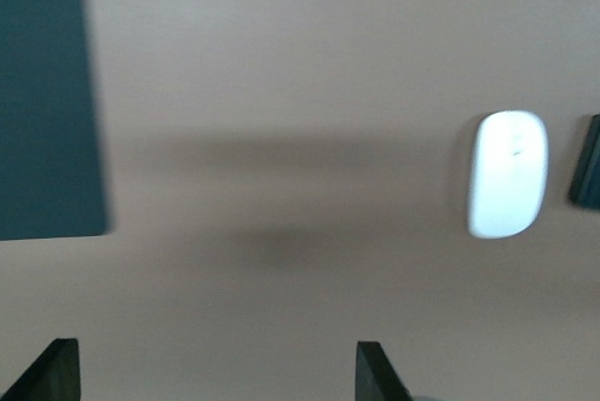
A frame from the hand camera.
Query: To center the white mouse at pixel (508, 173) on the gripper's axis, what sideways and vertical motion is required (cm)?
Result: Move 23.0 centimetres right and 4.2 centimetres up.
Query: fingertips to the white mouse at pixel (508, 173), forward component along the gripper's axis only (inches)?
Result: Something like 9.2 inches.
